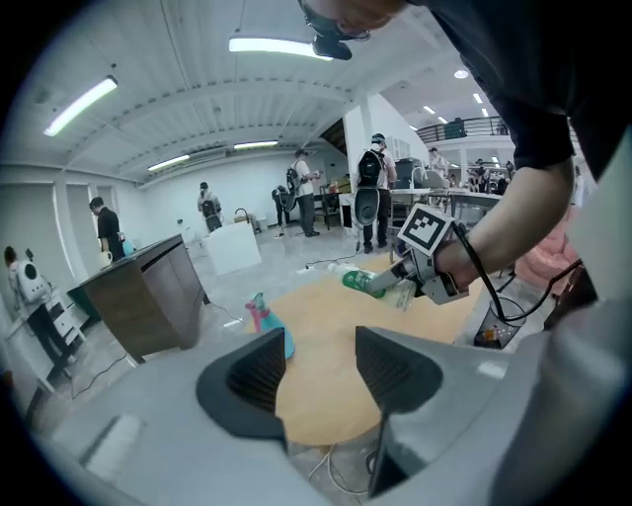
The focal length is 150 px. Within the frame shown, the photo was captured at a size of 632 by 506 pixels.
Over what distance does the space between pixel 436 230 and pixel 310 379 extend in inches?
14.66

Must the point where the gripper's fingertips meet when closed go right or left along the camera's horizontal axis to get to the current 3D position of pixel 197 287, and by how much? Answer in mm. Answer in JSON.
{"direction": "left", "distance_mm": 1098}

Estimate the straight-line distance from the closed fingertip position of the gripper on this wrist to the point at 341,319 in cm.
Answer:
35.2

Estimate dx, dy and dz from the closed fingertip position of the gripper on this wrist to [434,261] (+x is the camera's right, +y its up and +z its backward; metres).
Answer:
(0.171, 0.045, -0.083)

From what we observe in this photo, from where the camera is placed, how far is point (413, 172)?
70.48 inches

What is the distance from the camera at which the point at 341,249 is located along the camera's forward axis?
2193mm

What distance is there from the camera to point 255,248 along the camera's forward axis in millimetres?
2052

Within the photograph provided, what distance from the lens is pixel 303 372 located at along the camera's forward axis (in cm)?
28.9

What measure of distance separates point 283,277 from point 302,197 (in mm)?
1828

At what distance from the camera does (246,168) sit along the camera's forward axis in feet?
13.606

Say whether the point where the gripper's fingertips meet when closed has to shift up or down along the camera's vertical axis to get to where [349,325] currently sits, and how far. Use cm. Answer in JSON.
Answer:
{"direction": "down", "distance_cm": 14.7}

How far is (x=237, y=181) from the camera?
4.149m

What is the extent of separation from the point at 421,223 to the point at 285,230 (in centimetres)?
402.0

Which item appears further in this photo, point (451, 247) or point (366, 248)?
point (366, 248)

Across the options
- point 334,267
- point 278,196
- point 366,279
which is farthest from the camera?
point 278,196

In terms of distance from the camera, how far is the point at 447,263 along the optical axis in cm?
18.1

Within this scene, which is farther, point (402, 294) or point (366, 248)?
point (366, 248)

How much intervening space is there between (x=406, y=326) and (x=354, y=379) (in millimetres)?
205

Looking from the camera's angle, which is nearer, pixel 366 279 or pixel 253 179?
pixel 366 279

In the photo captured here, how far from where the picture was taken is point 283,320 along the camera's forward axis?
17.81 inches

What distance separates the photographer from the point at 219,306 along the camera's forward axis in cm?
124.7

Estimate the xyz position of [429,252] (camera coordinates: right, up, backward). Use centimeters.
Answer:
(16.7, 0.5, -19.3)

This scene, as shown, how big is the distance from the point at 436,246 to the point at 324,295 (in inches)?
16.55

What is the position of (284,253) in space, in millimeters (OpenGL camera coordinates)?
(-521, 33, -2366)

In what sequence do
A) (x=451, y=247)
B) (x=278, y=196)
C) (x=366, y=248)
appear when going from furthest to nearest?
(x=278, y=196)
(x=366, y=248)
(x=451, y=247)

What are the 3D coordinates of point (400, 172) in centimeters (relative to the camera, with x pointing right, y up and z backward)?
(139.4, 139.6, -212.3)

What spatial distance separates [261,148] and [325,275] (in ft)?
15.462
